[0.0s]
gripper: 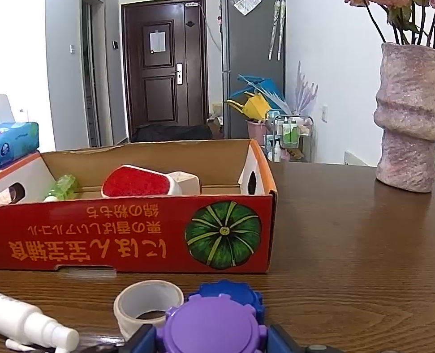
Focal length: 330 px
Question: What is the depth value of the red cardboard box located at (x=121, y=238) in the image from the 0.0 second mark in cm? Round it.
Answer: 26

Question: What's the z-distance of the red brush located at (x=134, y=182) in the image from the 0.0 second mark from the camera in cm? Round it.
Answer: 38

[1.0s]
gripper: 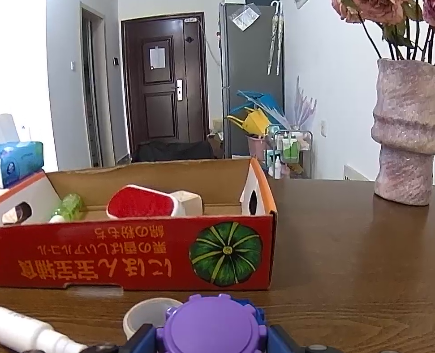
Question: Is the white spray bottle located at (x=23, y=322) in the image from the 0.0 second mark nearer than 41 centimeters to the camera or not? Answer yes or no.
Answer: Yes

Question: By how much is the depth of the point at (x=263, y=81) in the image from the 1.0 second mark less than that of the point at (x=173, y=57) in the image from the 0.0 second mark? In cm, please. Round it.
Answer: 154

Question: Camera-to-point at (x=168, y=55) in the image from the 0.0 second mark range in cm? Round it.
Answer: 451

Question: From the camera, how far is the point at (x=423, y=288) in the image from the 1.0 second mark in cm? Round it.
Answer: 26

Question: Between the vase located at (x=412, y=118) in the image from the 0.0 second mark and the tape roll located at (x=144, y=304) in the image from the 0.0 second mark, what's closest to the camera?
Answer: tape roll

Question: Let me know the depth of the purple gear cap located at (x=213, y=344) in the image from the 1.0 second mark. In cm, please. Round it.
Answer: 12

